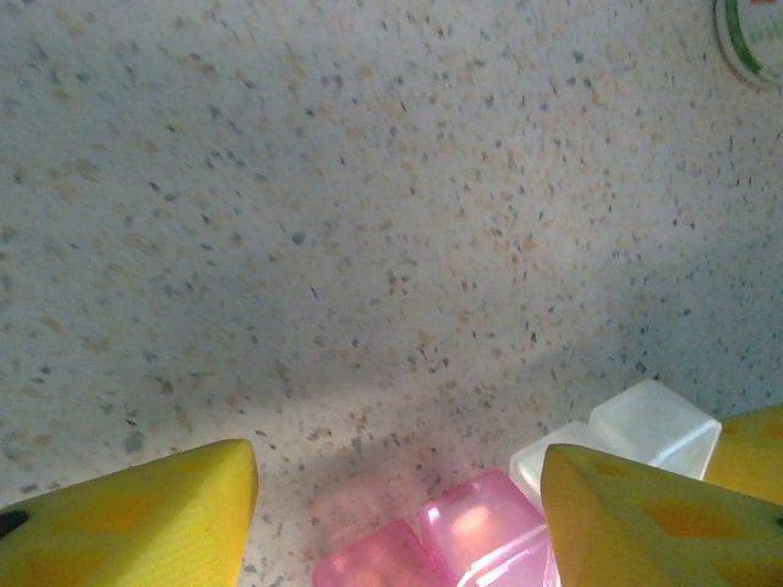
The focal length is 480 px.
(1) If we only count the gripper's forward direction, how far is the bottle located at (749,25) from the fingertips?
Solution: Roughly 12.4 cm.
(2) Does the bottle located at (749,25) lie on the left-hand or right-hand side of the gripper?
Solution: I'm going with right.
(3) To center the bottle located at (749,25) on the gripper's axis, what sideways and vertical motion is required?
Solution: You'd move 12.1 cm right and 8.1 cm up.
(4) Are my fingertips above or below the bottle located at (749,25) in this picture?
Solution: The fingertips appear below the bottle located at (749,25) in the picture.
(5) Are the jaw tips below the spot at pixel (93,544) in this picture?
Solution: No.
